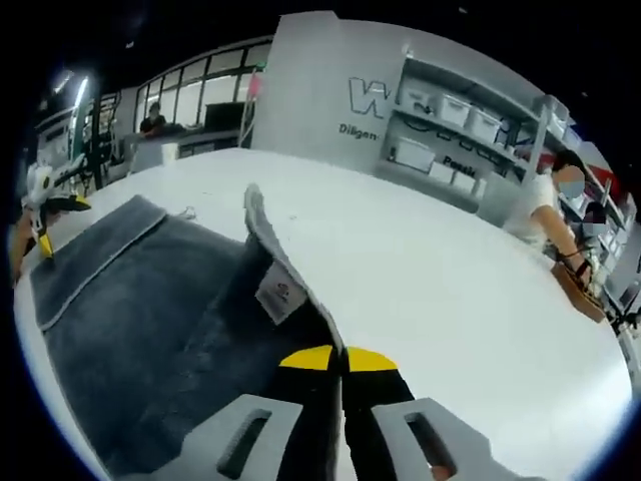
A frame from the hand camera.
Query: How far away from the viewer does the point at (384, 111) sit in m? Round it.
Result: Looks like 2.0 m.
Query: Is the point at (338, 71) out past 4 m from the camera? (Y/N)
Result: N
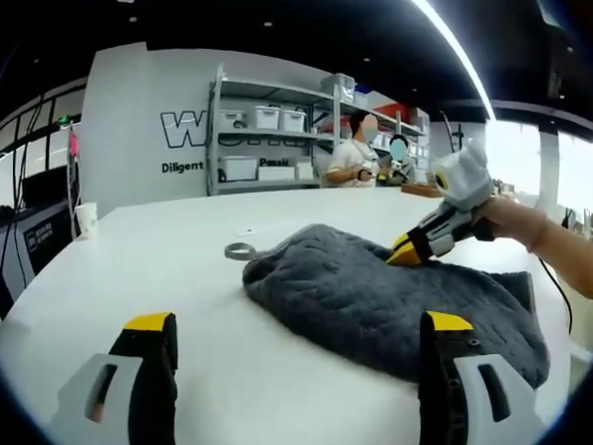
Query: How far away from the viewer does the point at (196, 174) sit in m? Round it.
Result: Looks like 2.3 m.
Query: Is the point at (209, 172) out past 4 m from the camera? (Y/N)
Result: N
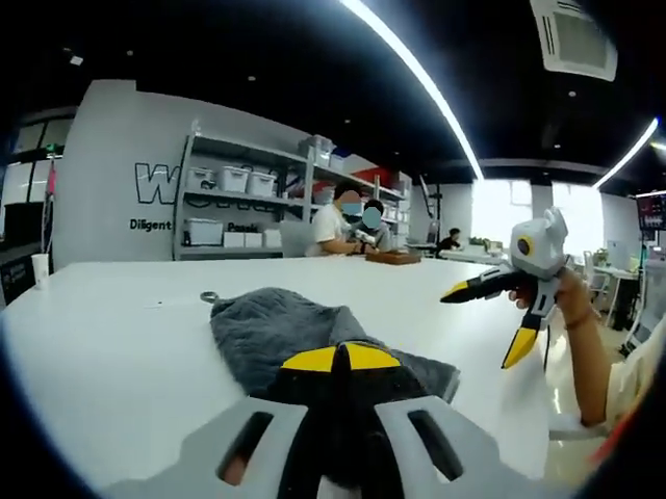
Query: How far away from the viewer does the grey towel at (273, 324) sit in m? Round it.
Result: Looks like 0.3 m.
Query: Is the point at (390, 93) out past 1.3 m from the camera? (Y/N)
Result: Y
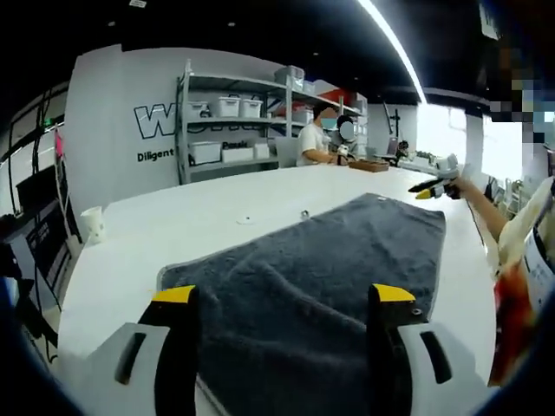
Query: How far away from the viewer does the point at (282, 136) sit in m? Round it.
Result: Looks like 3.2 m.
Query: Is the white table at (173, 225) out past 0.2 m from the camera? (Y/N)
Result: Y
